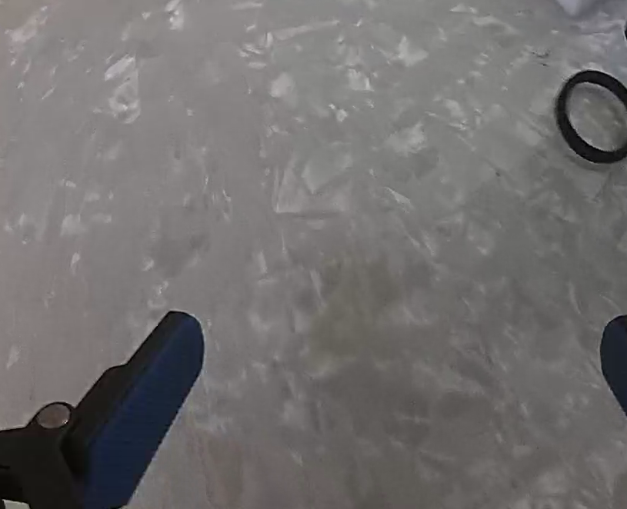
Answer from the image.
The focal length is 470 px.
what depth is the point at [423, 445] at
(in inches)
7.1 inches
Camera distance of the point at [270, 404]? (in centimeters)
19.0 centimeters
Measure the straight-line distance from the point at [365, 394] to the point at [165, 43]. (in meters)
0.202 meters
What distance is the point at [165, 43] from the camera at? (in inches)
9.1 inches
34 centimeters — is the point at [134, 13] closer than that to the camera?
Yes
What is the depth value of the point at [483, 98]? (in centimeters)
20.7 centimeters
